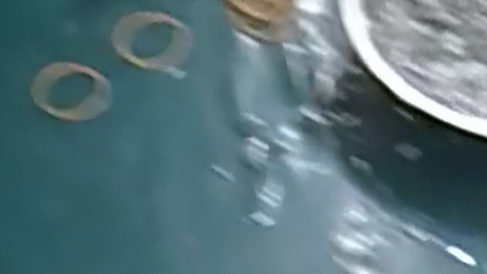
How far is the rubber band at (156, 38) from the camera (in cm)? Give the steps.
Endpoints: (110, 41), (192, 41)
Physical size ≈ 3.6 cm
Size in pixels = 192 - 110 = 82 px
Focal length ≈ 960 px
Distance = focal length * physical size / size in pixels = 960 * 3.6 / 82 = 42.1 cm
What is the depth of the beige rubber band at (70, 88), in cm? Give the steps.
Endpoints: (30, 92), (111, 92)
Physical size ≈ 3.6 cm
Size in pixels = 111 - 30 = 81 px
Distance = focal length * physical size / size in pixels = 960 * 3.6 / 81 = 42.7 cm
